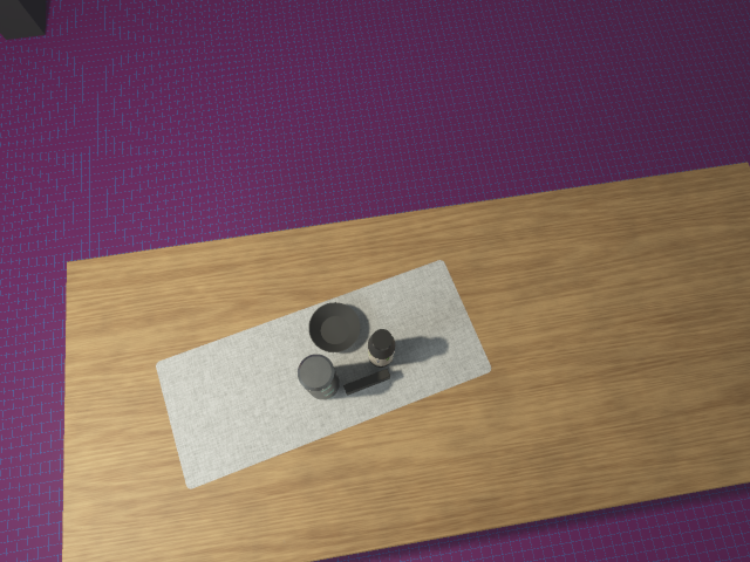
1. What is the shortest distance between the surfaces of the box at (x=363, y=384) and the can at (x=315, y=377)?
0.3 inches.
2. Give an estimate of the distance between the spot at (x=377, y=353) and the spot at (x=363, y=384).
3.2 inches.
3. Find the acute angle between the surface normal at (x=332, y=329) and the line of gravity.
0°.
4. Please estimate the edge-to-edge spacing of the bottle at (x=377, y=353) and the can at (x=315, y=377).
2.3 inches.
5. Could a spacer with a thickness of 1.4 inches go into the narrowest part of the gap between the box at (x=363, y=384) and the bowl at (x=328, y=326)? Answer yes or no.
Yes.
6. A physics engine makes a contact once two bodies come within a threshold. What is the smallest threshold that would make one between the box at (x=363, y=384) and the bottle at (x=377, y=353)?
0.3 inches.
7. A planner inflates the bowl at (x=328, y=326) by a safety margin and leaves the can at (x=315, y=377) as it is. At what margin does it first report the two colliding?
0.9 inches.
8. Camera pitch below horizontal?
72°.
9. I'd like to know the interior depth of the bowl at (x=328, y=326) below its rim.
0.9 inches.
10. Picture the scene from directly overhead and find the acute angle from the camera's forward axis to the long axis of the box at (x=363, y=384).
68°.
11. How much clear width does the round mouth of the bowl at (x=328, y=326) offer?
3.3 inches.
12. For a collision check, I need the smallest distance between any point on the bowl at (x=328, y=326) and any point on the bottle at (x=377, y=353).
1.0 inches.
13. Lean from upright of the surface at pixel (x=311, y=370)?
90°.
